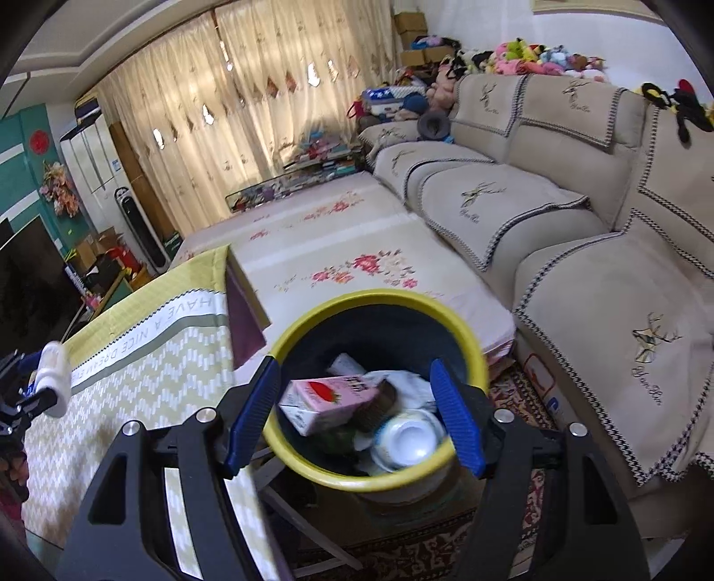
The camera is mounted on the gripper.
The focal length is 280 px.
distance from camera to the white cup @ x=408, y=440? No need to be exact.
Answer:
Maybe 28 centimetres.
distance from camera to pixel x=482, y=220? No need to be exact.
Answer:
Maybe 86 centimetres.
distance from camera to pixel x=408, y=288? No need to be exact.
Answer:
Maybe 108 centimetres.
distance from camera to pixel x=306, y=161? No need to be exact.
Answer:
Maybe 240 centimetres.
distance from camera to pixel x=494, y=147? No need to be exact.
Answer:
Maybe 133 centimetres.
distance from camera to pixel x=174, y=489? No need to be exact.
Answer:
Maybe 15 centimetres.
